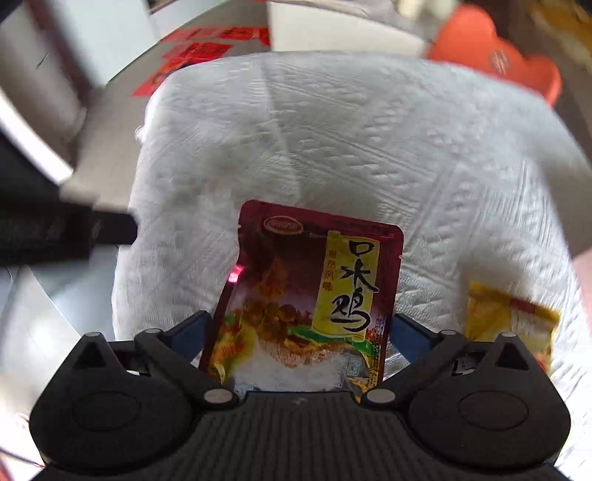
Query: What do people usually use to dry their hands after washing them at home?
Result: A hand towel.
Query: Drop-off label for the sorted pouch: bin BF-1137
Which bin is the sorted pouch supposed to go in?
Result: The sorted pouch should go in bin BF-1137.
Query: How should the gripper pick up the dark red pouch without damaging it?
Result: Grip it gently by its sides and avoid squeezing hard, so the pouch doesn't burst.
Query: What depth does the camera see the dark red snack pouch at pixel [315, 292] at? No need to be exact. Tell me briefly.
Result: I'd say 13cm.
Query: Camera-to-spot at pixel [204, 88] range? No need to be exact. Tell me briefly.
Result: The spot at pixel [204, 88] sits about 22cm away.
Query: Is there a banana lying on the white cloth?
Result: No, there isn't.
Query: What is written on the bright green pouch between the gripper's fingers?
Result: The pouch between the fingers is dark red, not bright green, and its large characters read 口水鸡.
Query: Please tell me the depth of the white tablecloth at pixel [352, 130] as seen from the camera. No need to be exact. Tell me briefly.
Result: 20cm or so.
